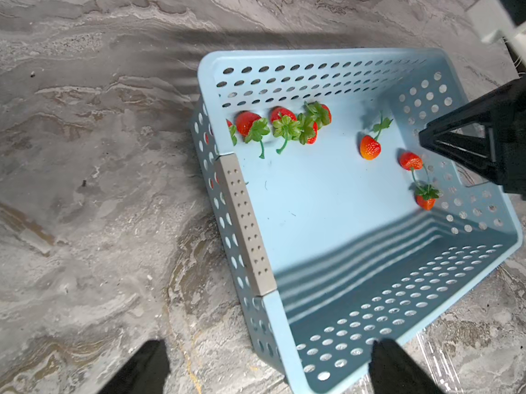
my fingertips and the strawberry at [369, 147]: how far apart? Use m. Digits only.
0.294
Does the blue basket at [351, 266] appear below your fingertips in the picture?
no
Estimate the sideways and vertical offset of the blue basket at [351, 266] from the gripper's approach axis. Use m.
right by 0.079 and down by 0.121
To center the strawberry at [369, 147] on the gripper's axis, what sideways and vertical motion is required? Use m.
right by 0.110 and down by 0.036
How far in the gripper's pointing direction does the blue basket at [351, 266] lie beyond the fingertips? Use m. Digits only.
0.181
